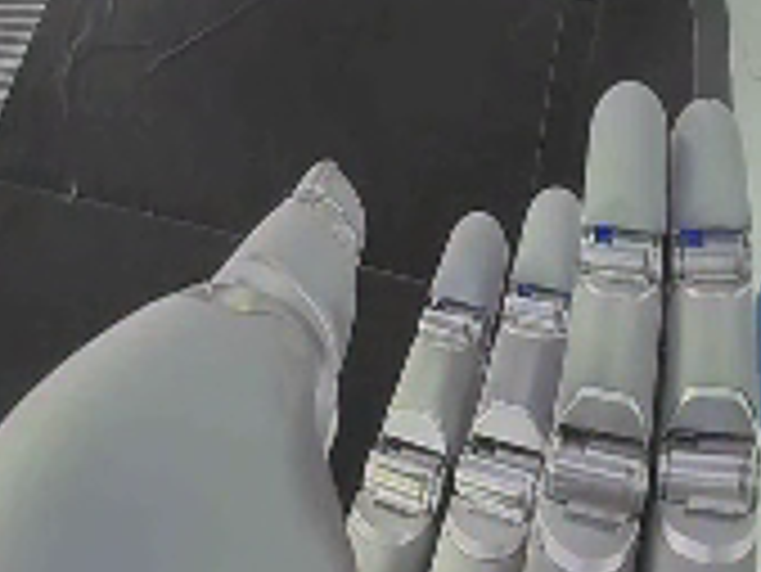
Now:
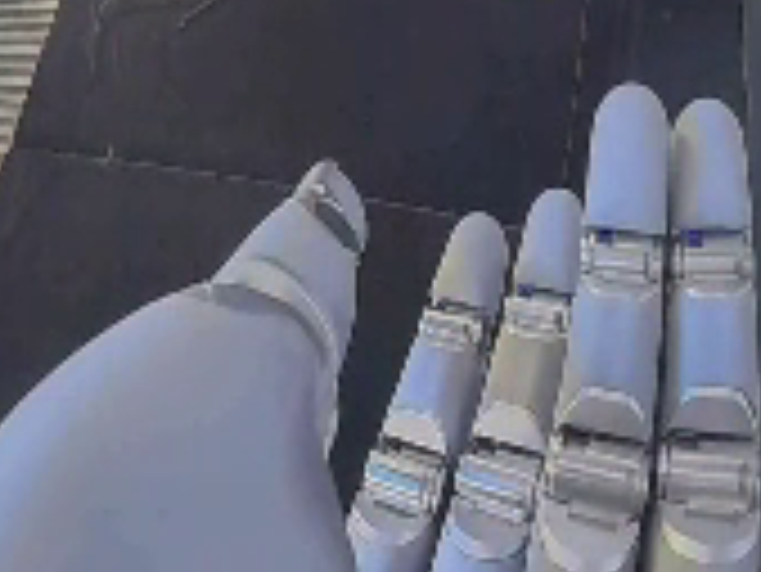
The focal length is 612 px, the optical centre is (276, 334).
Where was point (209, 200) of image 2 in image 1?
[170, 248]
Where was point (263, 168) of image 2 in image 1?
[227, 220]
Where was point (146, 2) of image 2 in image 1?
[118, 42]
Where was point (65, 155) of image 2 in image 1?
[30, 190]
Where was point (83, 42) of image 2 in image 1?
[54, 77]
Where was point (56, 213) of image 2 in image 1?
[18, 248]
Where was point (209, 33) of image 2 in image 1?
[178, 80]
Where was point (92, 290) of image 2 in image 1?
[50, 329]
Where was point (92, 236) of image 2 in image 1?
[52, 275]
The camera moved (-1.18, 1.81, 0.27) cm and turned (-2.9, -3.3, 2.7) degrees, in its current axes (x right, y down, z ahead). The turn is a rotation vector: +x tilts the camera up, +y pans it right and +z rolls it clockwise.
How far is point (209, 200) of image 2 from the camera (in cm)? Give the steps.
Same point in image 1: (170, 248)
Lens distortion: too large to triangulate
Depth ≈ 92.8 cm
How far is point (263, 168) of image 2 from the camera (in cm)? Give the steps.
Same point in image 1: (227, 220)
Lens distortion: too large to triangulate
Depth ≈ 89.3 cm
